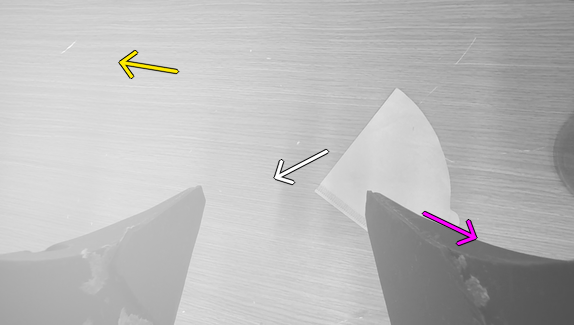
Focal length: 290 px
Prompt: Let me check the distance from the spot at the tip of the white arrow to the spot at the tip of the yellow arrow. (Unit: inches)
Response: roughly 9.0 inches

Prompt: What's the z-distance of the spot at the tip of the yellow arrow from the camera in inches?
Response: roughly 13.1 inches

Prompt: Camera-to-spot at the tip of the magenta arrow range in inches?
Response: roughly 9.5 inches

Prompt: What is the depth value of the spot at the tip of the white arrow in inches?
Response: roughly 11.1 inches

